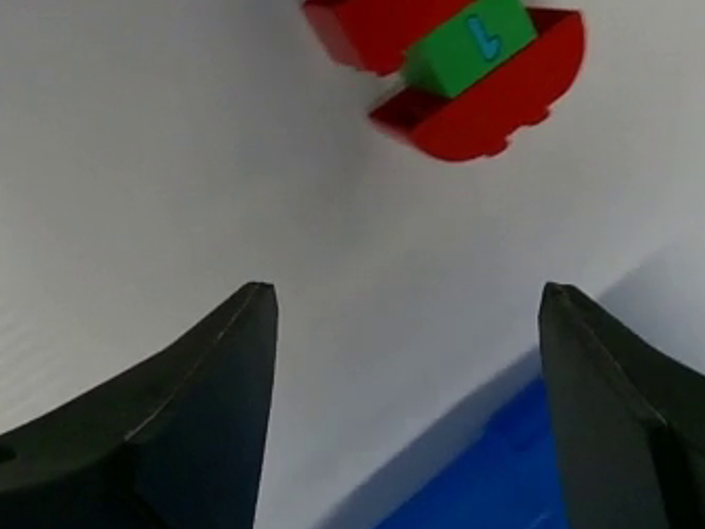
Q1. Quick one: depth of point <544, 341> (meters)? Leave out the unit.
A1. 0.150

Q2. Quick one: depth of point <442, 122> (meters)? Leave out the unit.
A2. 0.223

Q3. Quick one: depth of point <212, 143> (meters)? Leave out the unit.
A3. 0.235

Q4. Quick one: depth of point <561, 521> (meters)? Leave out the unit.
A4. 0.242

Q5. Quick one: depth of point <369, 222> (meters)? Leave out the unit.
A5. 0.259

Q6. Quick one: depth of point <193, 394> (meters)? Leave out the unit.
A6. 0.104

